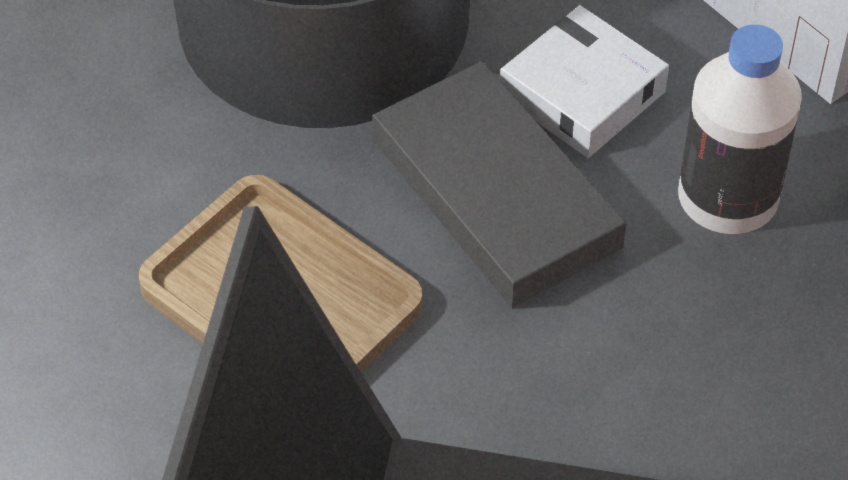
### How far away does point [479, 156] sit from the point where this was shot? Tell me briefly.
Maybe 1.34 meters.

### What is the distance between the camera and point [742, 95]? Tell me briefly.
I'd say 1.26 meters.

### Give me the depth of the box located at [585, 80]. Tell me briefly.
It's about 1.38 meters away.

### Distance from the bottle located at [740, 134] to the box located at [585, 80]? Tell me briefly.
Straight line: 0.15 meters.

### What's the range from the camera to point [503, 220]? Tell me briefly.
Its depth is about 1.31 meters.

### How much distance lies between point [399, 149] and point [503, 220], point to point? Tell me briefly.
approx 0.09 meters

